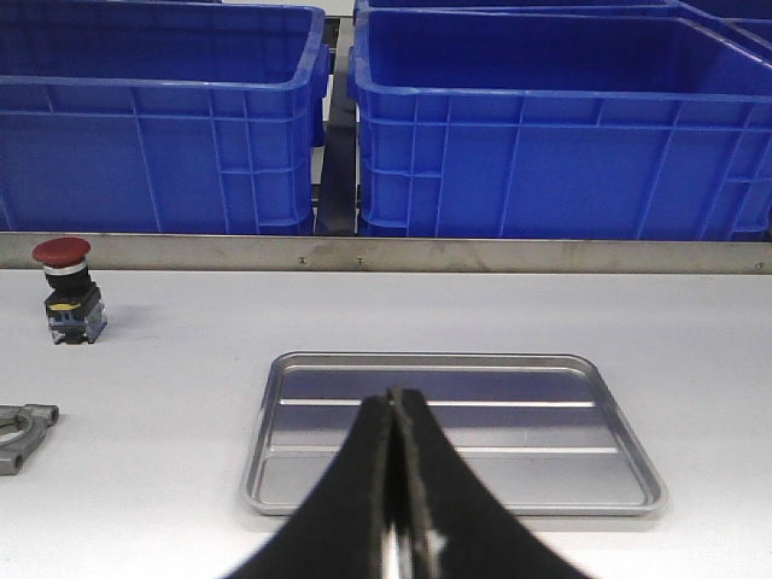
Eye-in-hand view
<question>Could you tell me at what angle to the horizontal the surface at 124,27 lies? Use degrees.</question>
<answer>87</answer>
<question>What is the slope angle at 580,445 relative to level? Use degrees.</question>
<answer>1</answer>
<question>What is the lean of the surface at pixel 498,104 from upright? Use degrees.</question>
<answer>12</answer>
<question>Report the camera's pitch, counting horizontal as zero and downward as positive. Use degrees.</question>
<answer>29</answer>
